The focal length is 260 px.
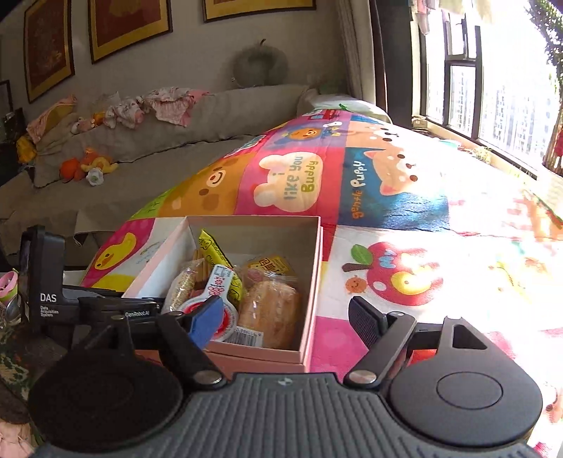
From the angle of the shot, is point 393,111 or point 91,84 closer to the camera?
point 393,111

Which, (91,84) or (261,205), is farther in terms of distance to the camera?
(91,84)

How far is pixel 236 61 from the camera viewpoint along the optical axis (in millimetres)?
1291

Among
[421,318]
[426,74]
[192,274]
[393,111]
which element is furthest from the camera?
[426,74]

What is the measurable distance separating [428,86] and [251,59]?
3114 millimetres

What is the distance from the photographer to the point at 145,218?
561mm

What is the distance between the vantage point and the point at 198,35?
121.0 centimetres

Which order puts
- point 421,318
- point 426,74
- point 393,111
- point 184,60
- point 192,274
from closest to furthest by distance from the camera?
point 421,318
point 192,274
point 393,111
point 184,60
point 426,74

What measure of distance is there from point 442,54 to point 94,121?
3.908 meters

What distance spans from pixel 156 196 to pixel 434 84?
385.0cm

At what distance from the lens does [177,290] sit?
287 millimetres

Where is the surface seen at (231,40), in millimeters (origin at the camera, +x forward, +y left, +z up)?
(1242, 323, 1199)

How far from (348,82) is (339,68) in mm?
287

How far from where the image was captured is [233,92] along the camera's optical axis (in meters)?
1.289

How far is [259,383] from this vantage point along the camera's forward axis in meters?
0.055

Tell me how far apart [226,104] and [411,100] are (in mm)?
1031

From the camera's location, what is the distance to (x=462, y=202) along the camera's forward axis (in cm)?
39.6

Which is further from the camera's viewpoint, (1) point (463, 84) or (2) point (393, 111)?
(1) point (463, 84)

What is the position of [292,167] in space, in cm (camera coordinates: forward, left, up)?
(50.3, -1.5, 13.8)

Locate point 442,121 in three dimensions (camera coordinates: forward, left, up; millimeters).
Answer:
(2853, -2153, 1592)

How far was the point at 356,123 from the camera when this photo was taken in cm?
63.0

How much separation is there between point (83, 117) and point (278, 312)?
214.2 cm

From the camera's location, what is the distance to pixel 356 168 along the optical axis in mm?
471
